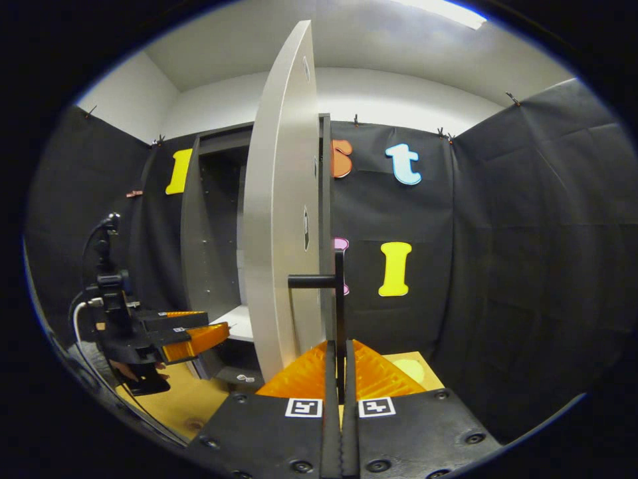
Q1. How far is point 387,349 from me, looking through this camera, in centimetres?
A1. 93.5 cm.

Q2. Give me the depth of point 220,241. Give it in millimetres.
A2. 620 mm.

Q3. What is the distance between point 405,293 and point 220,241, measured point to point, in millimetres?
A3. 842 mm.

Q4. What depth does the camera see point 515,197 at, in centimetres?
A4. 55.6 cm.

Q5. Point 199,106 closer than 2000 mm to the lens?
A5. Yes.

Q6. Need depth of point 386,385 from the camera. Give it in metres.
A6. 0.071 m.

